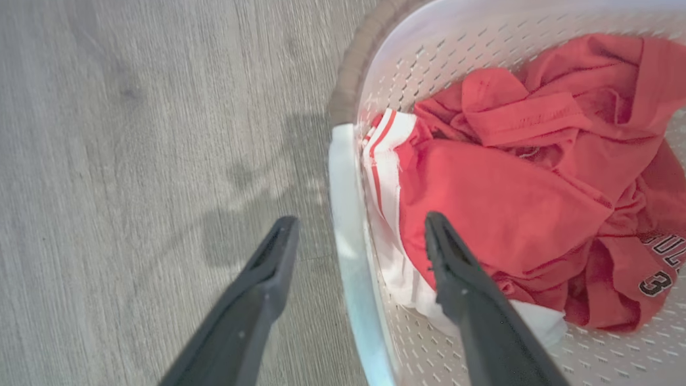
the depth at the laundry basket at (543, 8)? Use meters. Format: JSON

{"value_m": 0.163}

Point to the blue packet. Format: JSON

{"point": null}

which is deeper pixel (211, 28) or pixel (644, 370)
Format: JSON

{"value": "pixel (211, 28)"}

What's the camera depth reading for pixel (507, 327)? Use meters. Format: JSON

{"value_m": 0.063}

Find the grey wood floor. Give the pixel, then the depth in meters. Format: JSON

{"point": [83, 152], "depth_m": 0.279}

